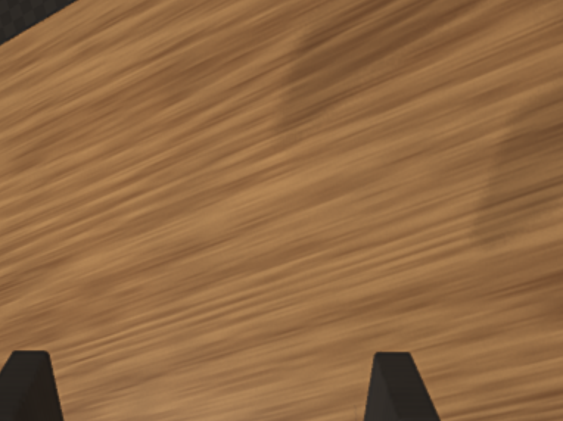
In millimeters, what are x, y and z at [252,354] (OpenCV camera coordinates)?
(-10, 50, 169)

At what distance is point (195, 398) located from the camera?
0.17m

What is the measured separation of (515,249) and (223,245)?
9.3cm

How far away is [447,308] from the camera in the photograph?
155mm

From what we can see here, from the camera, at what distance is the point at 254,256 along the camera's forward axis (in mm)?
170

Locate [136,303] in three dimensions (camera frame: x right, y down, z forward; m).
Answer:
(-0.055, 0.035, 0.181)

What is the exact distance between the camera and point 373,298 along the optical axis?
0.525 feet

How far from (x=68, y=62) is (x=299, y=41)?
0.307ft

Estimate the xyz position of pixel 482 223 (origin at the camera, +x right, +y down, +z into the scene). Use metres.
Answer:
(0.061, 0.004, 0.153)

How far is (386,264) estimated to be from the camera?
0.16 m

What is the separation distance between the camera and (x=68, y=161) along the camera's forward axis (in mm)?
190

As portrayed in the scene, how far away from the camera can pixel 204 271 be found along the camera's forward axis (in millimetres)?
175

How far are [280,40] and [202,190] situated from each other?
0.193ft

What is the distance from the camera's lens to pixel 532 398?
0.488 ft

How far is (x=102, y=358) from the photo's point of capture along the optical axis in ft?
0.60
